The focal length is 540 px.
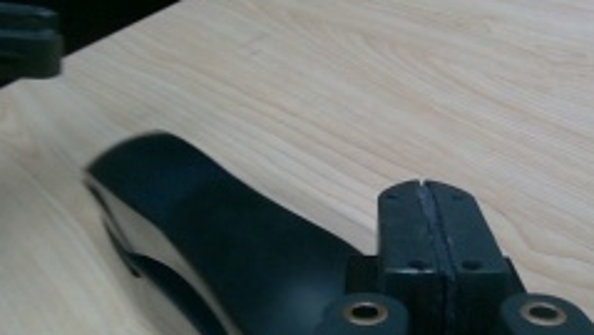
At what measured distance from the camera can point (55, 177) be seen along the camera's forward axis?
0.376 m

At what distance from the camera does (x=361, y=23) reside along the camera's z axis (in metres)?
0.447

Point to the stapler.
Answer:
(227, 249)

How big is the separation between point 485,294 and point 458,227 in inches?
0.61

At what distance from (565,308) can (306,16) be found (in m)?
0.444

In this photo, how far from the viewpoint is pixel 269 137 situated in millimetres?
352

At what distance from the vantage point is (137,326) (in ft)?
0.853

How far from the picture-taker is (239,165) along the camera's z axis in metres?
0.337

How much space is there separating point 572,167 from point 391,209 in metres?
0.213

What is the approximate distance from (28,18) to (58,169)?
0.104 m

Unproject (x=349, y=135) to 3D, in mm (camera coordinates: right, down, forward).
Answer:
(33, -20, 334)

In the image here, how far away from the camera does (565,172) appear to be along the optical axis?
262mm

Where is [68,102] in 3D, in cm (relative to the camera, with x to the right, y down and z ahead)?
(-17.7, -5.0, 45.7)

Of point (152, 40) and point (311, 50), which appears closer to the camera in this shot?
point (311, 50)

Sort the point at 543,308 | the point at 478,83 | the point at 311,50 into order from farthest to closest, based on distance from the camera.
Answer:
the point at 311,50 → the point at 478,83 → the point at 543,308

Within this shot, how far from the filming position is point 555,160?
271 millimetres

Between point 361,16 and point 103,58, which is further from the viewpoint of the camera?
point 103,58

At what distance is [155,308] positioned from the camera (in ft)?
0.870
